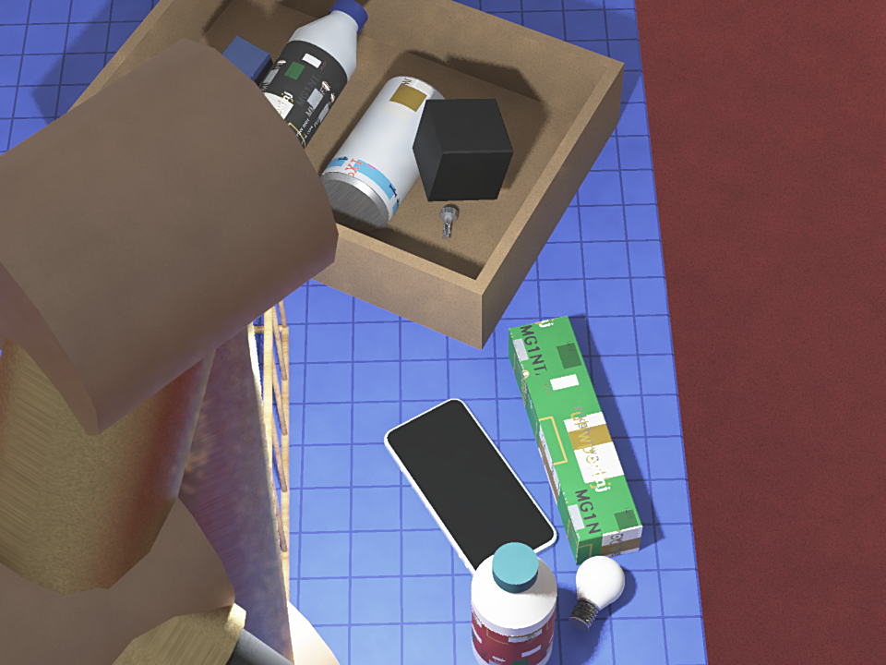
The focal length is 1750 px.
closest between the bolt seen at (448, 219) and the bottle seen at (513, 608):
The bottle.
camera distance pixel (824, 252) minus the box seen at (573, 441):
1.16 meters.
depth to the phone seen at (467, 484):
1.30 meters.
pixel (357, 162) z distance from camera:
1.39 meters.
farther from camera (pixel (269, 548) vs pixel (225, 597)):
Pixel (269, 548).
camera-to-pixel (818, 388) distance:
2.32 meters.
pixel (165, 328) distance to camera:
0.61 meters.
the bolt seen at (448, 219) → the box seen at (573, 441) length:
0.24 meters.
